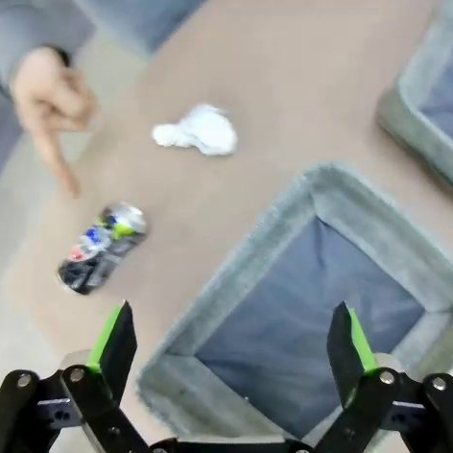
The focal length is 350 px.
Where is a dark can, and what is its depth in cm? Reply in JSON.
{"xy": [104, 247], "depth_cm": 36.6}
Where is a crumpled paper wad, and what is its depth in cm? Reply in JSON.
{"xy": [196, 129], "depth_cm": 35.8}
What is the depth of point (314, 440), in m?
0.336
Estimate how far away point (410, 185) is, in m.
0.331
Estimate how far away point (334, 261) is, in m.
0.344
